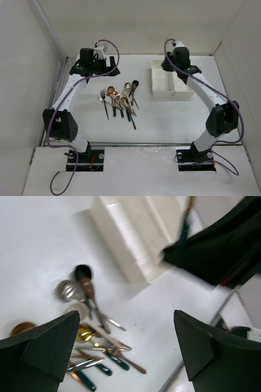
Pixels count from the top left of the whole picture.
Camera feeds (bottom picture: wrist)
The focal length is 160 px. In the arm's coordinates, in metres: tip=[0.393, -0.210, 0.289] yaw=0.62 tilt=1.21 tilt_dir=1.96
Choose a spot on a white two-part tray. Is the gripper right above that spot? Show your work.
White two-part tray: at (134, 233)
Spot straight below the gripper: (69, 328)
Gap right in the image ≈ 0.168 m
Gap up in the image ≈ 0.302 m
Image right, in the arm's axes = (cos(yaw), sin(yaw)) = (cos(0.62), sin(0.62)) = (0.814, 0.581)
Image up, in the arm's axes = (-sin(yaw), cos(yaw)) = (-0.581, 0.814)
Move = gap right × image right + gap up × image up = 0.168 × (0.814, 0.581) + 0.302 × (-0.581, 0.814) = (-0.039, 0.343) m
Goal = tip + move = (0.393, -0.210) + (-0.039, 0.343) = (0.354, 0.133) m
Length of the move = √((-0.039)² + 0.343²) = 0.345 m
Lined up (within 0.02 m)? 0.345 ≥ 0.02, so no
